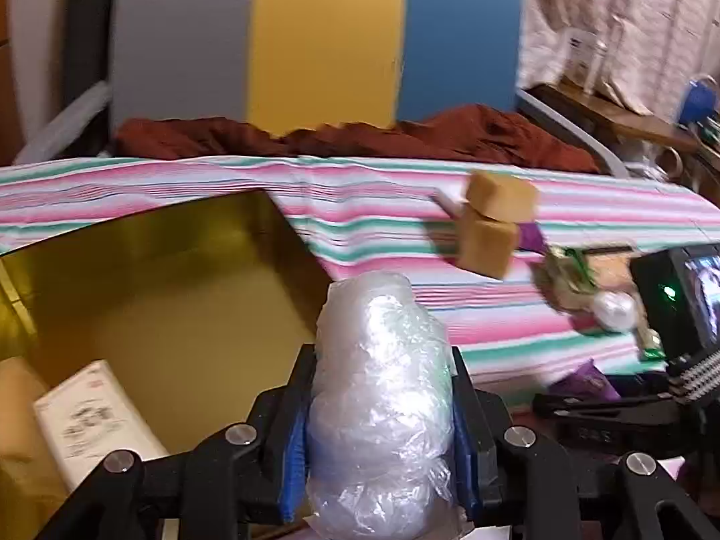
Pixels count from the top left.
**Compute the depth of the gold tray at column 199, row 301 in camera coordinates. Roughly is fine.**
About 31cm.

**How far from the camera would you say the yellow sponge at column 497, row 195 is? Roughly is fine.**
About 36cm.

**Tell me how long the yellow sponge at column 497, row 195 is, end to end. Roughly is fine.**
About 7cm.

